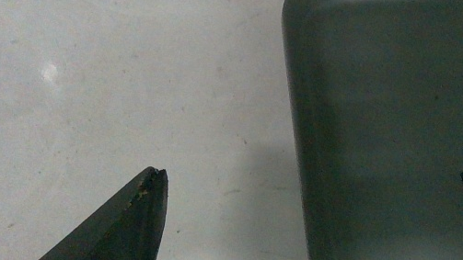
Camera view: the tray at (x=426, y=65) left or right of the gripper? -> right
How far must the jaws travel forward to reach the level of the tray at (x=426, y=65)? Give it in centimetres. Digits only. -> 8.7
